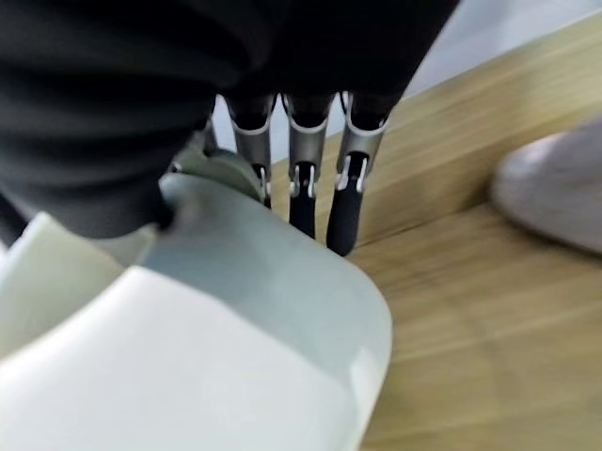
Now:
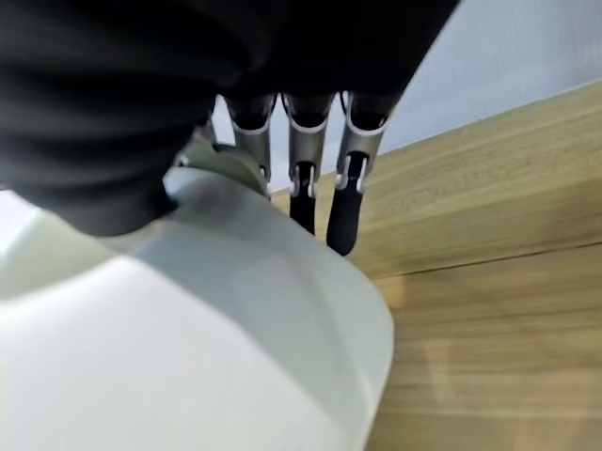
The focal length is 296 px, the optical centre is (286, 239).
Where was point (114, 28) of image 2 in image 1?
on the gripper
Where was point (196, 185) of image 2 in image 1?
moved
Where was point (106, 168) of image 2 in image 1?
on the gripper
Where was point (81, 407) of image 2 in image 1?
out of view
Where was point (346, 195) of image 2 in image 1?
on the gripper
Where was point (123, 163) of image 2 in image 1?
on the gripper
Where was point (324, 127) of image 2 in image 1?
on the gripper
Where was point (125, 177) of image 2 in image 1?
on the gripper
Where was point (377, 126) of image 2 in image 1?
on the gripper
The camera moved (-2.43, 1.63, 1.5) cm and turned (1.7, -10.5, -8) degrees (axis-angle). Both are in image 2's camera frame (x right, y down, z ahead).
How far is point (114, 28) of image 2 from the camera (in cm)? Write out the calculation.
Match in image 1: it moves with the camera, so can't triangulate
Estimated depth ≈ 4.0 cm
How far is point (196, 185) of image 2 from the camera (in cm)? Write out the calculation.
Match in image 1: it moved, so can't triangulate
Estimated depth ≈ 8.7 cm
